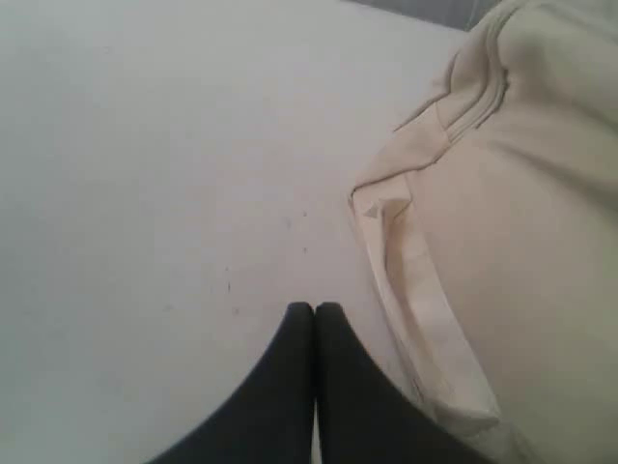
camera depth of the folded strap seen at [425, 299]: 26.3 cm
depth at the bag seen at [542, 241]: 23.4 cm
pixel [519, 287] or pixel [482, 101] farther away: Pixel [482, 101]
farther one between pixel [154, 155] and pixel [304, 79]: Pixel [304, 79]
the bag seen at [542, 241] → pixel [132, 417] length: 21.1 cm
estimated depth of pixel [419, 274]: 27.6 cm
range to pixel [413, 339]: 25.0 cm
